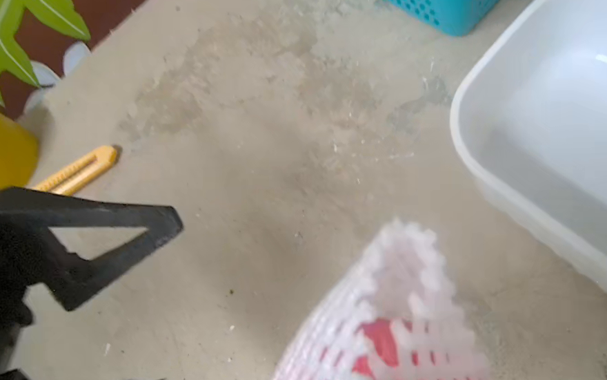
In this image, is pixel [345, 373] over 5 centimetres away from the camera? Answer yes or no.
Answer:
yes
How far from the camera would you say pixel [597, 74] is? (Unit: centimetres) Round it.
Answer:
That's 32 centimetres.
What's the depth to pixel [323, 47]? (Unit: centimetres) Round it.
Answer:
Depth: 42 centimetres.
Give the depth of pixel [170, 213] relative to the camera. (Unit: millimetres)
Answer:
Its depth is about 235 millimetres.
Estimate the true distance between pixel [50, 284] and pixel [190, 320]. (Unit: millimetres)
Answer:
About 135 millimetres apart.
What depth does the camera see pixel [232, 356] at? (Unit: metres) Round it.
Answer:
0.34 metres, roughly.
